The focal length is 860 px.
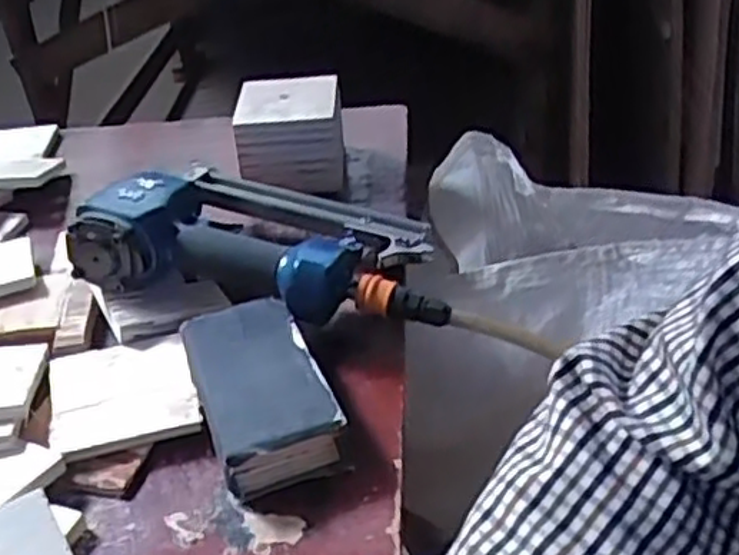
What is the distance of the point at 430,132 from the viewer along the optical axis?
1.472 m

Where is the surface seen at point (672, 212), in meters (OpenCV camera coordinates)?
(0.248, -0.053, 0.710)

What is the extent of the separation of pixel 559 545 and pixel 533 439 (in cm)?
5.0

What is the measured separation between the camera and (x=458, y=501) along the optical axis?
0.775m

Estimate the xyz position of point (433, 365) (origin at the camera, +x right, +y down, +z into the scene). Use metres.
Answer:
(0.059, 0.081, 0.791)

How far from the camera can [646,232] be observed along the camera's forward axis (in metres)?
0.733

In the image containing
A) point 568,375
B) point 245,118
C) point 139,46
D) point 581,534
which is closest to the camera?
point 581,534

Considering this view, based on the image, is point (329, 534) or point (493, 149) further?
point (493, 149)

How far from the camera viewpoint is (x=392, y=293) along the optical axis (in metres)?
0.583

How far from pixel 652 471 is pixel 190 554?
0.850 ft

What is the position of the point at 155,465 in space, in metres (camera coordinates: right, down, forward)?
(-0.130, 0.114, 0.519)

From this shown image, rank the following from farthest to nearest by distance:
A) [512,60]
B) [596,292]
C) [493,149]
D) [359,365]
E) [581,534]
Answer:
[512,60]
[493,149]
[596,292]
[359,365]
[581,534]

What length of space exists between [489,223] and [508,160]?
10.2 centimetres

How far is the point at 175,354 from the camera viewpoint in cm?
57.5

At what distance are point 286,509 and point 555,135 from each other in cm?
145.8

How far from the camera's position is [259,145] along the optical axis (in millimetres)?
738

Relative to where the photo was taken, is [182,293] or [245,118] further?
[245,118]

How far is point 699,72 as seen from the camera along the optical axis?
4.662 ft

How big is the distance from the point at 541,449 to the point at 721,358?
0.079 m

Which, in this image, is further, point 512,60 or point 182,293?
point 512,60

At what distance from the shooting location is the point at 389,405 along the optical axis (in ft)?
1.794

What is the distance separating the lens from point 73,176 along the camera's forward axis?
2.722ft

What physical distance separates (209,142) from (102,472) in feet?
1.393
